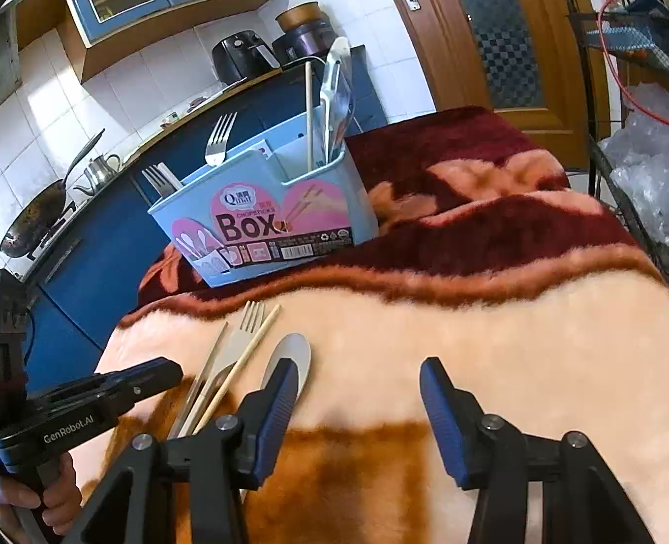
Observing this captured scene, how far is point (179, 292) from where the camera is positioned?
360 mm

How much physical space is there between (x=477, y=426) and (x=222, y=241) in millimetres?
239

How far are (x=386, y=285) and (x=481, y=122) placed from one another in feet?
0.982

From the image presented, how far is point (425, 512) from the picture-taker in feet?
0.280

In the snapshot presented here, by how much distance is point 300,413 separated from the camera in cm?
14.7

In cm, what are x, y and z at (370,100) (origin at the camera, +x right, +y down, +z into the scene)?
(16.8, -87.6, 135.1)

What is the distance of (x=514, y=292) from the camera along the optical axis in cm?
14.2

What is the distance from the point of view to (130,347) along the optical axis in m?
0.293

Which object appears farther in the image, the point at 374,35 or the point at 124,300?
the point at 374,35

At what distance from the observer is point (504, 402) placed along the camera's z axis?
10.5 cm

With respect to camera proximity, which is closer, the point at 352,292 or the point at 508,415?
the point at 508,415

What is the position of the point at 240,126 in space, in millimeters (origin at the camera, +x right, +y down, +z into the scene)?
(-311, -474, 873)

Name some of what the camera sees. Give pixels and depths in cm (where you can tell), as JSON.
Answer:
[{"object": "wooden door", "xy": [494, 30]}, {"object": "light blue utensil box", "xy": [268, 212], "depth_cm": 22.7}, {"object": "beige fork", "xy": [238, 345], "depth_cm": 20.3}, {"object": "beige spoon", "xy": [292, 350], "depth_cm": 17.2}]

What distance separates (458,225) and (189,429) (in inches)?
9.02

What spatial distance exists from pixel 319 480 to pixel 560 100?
1.460 m

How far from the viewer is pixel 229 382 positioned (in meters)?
0.180

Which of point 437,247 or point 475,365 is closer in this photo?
point 475,365

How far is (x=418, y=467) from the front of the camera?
0.102m
